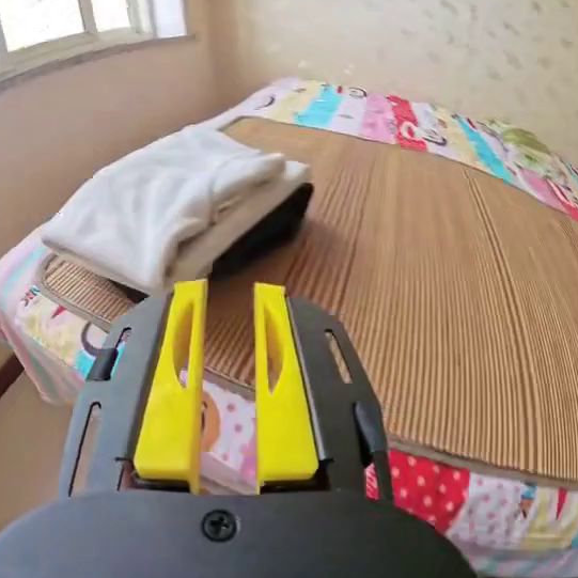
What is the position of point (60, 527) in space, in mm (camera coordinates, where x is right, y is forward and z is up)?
(-41, 35, -46)

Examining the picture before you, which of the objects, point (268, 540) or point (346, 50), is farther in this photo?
point (346, 50)

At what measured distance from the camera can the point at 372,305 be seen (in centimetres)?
38.9

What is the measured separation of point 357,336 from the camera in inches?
13.83

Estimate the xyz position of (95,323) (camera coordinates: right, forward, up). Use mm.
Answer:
(-225, 304, -40)

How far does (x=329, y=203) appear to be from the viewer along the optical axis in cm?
55.5

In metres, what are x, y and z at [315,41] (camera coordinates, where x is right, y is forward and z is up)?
(0.195, 1.271, 1.279)

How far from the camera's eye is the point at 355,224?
1.688 feet

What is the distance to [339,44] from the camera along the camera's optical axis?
49.54 inches

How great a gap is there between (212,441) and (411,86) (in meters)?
1.749

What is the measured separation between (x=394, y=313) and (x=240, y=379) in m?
0.213

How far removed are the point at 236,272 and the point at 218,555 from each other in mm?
372

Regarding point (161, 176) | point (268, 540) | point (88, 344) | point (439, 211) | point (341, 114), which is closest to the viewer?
point (268, 540)

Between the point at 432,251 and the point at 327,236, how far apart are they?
0.180 meters

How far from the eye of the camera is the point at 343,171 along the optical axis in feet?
2.173

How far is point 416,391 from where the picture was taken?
11.94 inches

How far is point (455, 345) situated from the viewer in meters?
0.349

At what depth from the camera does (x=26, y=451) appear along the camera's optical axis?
758 millimetres

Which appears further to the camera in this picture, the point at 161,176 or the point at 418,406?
the point at 161,176

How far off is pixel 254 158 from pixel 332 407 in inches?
16.25

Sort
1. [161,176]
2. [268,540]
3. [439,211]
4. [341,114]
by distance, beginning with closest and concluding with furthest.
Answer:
[268,540] < [161,176] < [439,211] < [341,114]

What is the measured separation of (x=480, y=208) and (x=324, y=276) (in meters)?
0.482

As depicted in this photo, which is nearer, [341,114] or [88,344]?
[88,344]
